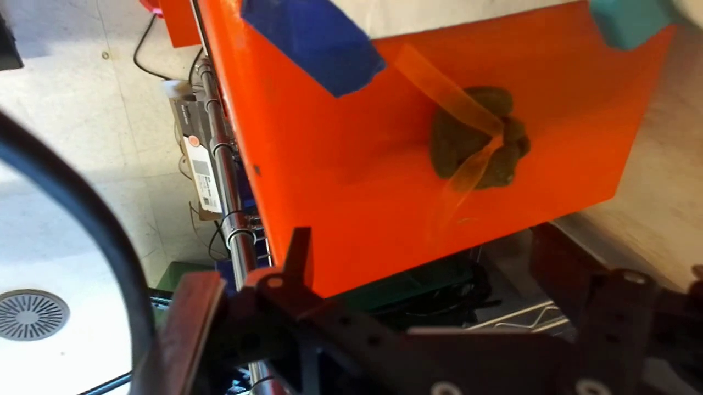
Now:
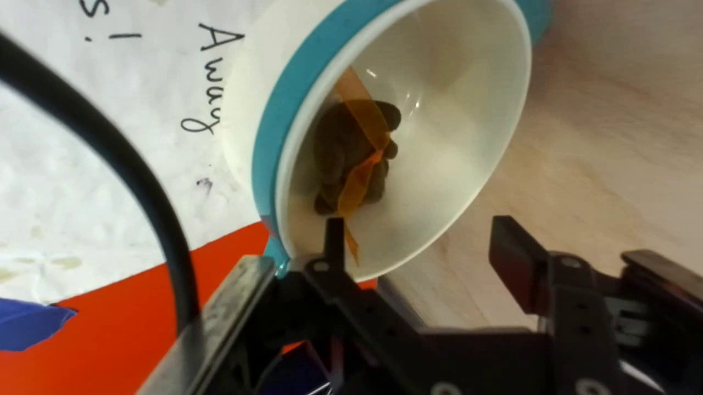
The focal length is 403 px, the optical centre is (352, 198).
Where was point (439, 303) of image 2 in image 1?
[682, 231]
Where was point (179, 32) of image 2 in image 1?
out of view
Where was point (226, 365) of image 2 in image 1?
on the gripper
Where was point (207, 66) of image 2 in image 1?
out of view
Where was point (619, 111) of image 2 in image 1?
out of view
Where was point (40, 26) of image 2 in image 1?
out of view
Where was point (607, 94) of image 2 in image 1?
out of view
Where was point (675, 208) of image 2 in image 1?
out of view
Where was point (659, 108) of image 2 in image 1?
out of view
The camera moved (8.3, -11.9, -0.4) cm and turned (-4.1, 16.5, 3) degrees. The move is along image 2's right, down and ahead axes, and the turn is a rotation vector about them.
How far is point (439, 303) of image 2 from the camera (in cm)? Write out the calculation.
Same point in image 1: (682, 231)
Lens distortion: small
With the camera's turn undone = (682, 231) rotated by (4.1, -16.5, -3) degrees = (521, 187)
Parallax in y = 187 - 303 = -116 px
Pixels from centre = 187 - 198 = -11 px
Depth = (focal length · move down - pixels from centre · move ahead) / parallax = (403 · (-11.9) - (-11) · (-0.4)) / (-116) = (-4795.7 - 4.4) / (-116) = -4800.1 / (-116) = 41.4 cm
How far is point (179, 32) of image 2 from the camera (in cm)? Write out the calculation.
Same point in image 1: out of view, so can't triangulate
Estimated depth ≈ 13.9 cm
